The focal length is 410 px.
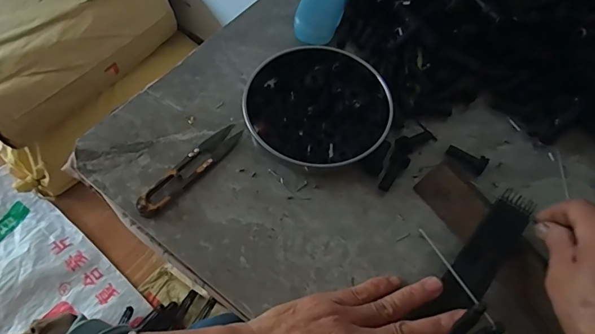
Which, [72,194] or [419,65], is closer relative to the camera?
[419,65]

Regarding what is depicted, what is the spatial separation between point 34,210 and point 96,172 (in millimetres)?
990

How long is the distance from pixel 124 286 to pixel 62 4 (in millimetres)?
769

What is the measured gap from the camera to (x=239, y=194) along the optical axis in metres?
0.368

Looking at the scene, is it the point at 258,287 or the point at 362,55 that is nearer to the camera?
the point at 258,287

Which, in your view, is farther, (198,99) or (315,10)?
(315,10)

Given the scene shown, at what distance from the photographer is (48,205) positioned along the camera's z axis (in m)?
1.168

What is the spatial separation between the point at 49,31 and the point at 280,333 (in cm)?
109.6

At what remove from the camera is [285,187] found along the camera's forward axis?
37.4cm

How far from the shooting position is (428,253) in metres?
0.346

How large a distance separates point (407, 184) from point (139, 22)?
1024 mm

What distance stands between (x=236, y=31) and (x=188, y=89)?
0.087 metres

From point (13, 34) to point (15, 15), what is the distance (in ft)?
0.216

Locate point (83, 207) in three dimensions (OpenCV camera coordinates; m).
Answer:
(-0.620, 0.118, 1.178)

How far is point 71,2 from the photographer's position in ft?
3.560

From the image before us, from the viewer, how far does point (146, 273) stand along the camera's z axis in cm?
110.5

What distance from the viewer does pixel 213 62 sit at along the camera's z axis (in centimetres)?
44.4

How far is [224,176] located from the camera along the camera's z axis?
1.234ft

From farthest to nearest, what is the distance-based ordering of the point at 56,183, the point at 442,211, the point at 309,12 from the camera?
the point at 56,183, the point at 309,12, the point at 442,211

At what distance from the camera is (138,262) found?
1.119m

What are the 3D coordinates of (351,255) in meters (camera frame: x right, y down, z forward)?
(0.046, 0.075, 0.347)

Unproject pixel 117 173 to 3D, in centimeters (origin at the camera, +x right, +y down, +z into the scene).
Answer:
(-16.5, 0.6, 37.3)

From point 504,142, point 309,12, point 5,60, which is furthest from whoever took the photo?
point 5,60
